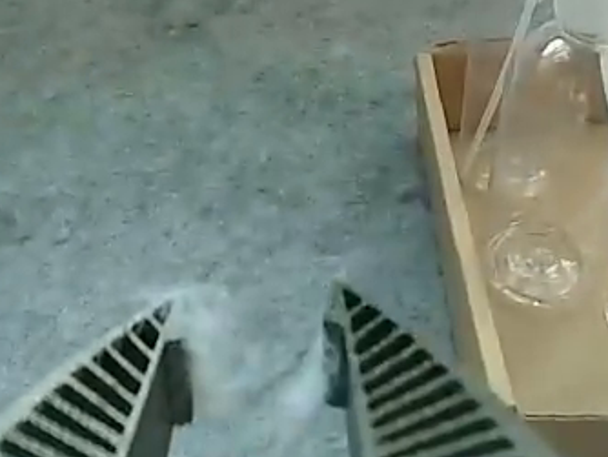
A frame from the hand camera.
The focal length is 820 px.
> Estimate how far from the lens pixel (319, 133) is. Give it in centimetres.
about 34.8 cm
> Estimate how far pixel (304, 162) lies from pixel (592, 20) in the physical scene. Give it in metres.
about 0.151 m
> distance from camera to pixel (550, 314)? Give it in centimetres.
about 27.8 cm
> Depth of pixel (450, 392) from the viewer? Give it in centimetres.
about 10.5 cm
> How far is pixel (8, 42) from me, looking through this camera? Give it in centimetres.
about 41.3 cm
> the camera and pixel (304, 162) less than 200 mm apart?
no
